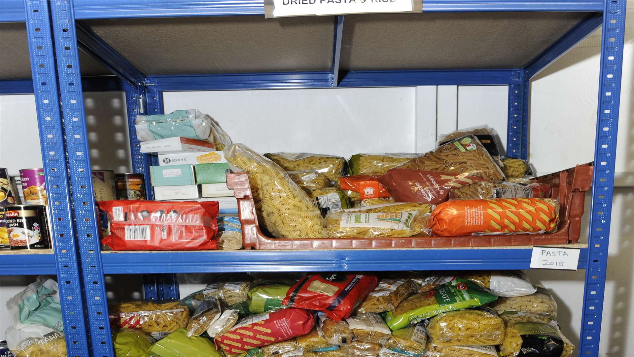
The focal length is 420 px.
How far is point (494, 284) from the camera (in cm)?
97.9
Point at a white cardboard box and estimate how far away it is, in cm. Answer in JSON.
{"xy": [176, 145], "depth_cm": 105.7}
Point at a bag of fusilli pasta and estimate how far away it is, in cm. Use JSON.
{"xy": [379, 221], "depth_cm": 89.1}
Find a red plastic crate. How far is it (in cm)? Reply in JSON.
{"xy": [559, 183], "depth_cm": 90.0}
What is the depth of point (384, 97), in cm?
132.1
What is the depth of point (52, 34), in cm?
81.3
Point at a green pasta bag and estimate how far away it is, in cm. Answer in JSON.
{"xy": [437, 302], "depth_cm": 93.9}
